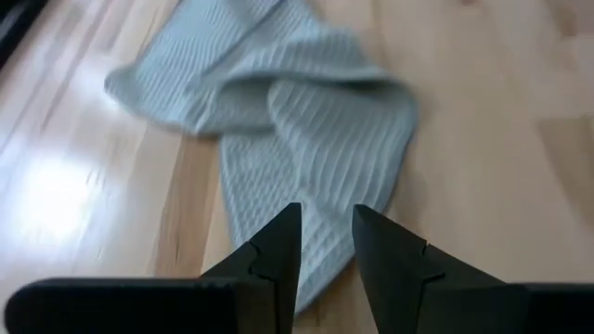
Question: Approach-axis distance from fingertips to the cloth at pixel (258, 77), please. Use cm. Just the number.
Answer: 18.1

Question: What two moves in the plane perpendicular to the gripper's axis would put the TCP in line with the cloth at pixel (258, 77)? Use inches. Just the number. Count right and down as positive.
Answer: -1.8, -1.6

